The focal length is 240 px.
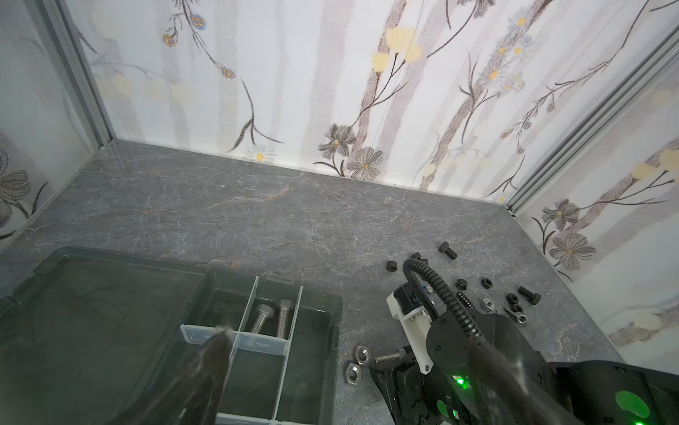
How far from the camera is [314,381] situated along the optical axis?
12.64 inches

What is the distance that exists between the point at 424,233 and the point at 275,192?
37.7 cm

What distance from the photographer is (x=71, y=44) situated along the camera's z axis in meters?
0.40

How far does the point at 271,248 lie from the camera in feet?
1.45

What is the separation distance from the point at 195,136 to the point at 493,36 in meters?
0.70

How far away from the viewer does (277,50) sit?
0.47 m

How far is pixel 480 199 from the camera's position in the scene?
0.85m

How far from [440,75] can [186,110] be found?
57.7cm

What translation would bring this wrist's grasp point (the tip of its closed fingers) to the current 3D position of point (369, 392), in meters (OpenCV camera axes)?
(0.031, 0.190, 0.240)

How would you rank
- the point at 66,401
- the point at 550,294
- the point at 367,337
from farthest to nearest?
1. the point at 550,294
2. the point at 367,337
3. the point at 66,401

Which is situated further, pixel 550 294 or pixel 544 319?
pixel 550 294

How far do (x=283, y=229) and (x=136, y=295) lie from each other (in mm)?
232

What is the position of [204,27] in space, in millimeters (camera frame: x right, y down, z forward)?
(-259, -308, 427)

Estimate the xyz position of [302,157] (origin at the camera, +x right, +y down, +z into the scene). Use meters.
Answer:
(-0.119, -0.131, 0.634)

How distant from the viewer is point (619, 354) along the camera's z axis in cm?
53.2

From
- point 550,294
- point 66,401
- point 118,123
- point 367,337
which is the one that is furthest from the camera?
point 550,294

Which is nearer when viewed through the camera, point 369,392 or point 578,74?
point 369,392

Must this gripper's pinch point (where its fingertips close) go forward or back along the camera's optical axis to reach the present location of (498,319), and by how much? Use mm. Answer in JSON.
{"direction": "forward", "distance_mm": 91}

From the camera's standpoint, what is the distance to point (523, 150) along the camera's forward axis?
2.427 ft

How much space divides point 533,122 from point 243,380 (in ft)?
2.89

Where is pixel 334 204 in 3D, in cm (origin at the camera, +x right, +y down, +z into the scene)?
(-3.0, -1.1, 56.9)

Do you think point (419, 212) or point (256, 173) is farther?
point (419, 212)

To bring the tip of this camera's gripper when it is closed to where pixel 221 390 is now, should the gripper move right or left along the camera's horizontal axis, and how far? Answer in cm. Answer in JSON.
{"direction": "left", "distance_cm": 4.8}

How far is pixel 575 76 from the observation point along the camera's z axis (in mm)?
606

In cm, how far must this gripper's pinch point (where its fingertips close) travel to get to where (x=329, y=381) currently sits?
27.5

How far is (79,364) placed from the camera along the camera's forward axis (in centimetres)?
26.9

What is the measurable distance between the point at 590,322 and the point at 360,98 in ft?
2.45
